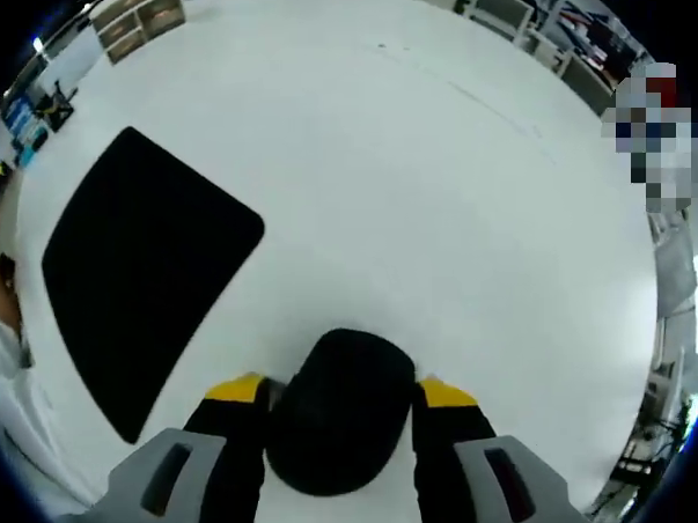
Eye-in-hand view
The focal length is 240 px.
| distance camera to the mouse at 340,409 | 3 inches |
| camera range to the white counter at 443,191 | 6 inches |
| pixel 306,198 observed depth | 6 inches |
